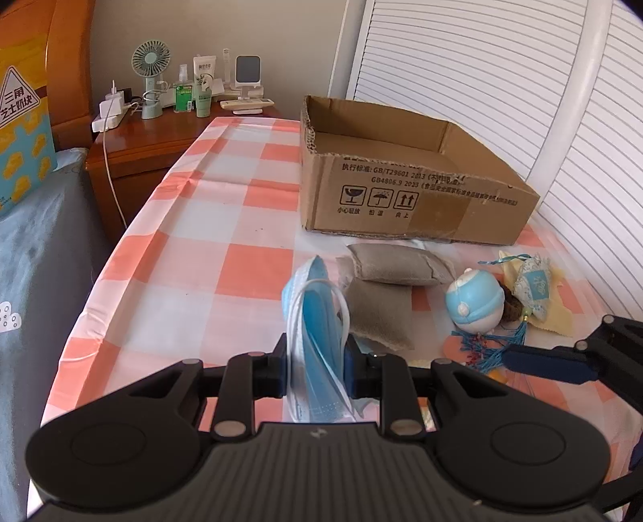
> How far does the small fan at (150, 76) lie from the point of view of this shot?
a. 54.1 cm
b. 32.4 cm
a
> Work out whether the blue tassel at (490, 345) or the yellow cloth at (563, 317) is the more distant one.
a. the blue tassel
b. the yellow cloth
b
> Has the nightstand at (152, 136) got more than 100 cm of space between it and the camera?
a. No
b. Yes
a
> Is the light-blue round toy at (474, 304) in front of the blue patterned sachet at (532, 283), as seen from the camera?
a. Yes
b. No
a
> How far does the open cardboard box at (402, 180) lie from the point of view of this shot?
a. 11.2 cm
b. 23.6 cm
b
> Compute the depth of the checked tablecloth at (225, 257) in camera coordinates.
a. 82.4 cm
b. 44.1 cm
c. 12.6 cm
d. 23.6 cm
d
